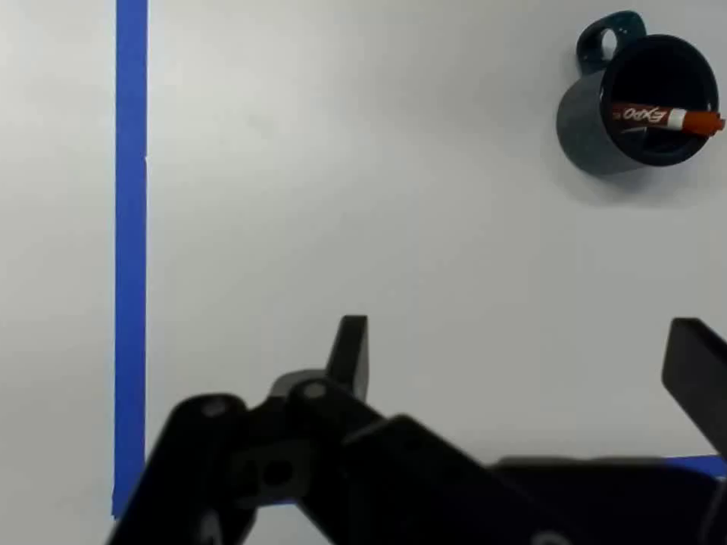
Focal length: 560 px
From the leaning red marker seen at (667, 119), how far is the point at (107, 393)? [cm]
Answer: Around 50.9 centimetres.
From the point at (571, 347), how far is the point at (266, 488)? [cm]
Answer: Around 45.6 centimetres.
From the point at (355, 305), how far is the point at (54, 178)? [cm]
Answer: Around 26.1 centimetres.
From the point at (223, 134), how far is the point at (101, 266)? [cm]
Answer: Around 14.6 centimetres.
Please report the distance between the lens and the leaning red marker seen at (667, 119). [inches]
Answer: Around 16.9 inches.
